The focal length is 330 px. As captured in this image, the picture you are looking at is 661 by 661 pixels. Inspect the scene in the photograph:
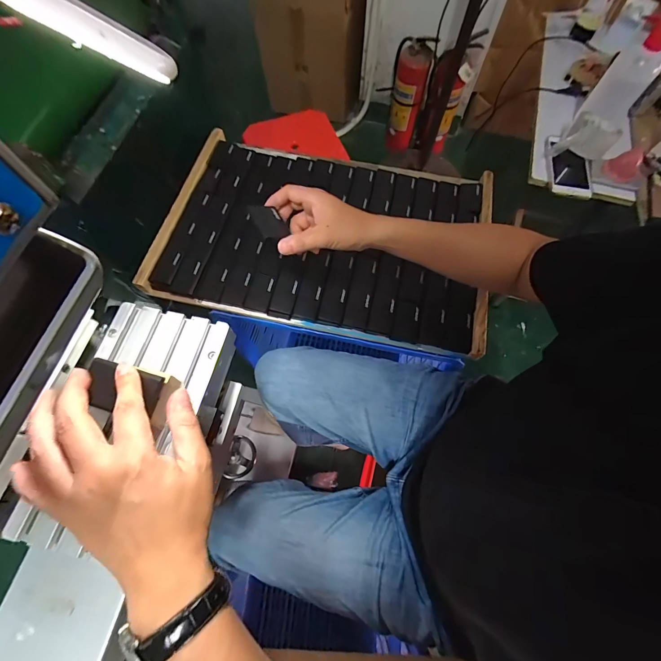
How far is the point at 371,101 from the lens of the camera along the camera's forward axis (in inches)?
63.17

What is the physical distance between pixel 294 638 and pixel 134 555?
3.397 ft

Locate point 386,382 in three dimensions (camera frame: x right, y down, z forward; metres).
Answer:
(0.091, 0.084, 0.529)

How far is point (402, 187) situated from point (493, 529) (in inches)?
23.82

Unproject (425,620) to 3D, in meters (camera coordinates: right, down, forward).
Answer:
(0.128, 0.388, 0.439)

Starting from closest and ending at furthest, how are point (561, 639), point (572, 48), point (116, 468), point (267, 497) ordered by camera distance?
point (116, 468), point (561, 639), point (267, 497), point (572, 48)

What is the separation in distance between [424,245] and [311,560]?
1.554 feet

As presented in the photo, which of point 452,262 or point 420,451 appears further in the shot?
point 420,451

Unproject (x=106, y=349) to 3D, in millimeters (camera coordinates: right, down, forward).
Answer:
(-245, 21, 359)

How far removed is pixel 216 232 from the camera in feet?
2.017

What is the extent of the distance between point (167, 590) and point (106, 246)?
82.4 centimetres

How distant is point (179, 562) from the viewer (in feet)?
0.787

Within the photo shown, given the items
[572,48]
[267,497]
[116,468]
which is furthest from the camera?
[572,48]

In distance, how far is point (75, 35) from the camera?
0.150 meters

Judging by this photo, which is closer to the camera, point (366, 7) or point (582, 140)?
point (582, 140)

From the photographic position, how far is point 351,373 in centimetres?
52.8

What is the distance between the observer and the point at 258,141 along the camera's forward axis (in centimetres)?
101.8

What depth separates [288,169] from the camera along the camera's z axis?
0.681 m

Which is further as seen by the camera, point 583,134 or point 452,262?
point 583,134

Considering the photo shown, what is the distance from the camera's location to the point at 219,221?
0.626 meters

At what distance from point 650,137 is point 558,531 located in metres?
0.839

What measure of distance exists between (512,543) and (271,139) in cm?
113.3

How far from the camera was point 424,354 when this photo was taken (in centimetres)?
55.9
